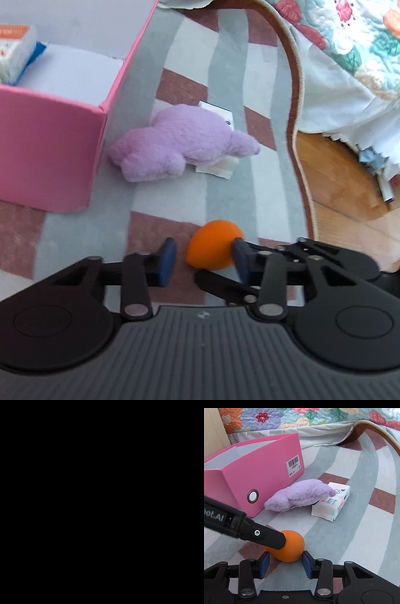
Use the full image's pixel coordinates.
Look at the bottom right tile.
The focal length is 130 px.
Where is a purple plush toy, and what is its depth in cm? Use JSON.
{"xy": [298, 496], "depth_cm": 18.5}
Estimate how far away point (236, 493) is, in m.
0.192
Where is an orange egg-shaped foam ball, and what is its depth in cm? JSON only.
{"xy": [288, 545], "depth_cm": 13.3}
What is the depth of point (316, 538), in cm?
18.4
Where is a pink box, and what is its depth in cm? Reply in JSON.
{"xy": [237, 474], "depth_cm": 18.0}
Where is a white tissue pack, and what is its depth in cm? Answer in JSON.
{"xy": [331, 503], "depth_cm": 19.2}
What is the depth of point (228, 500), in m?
0.223
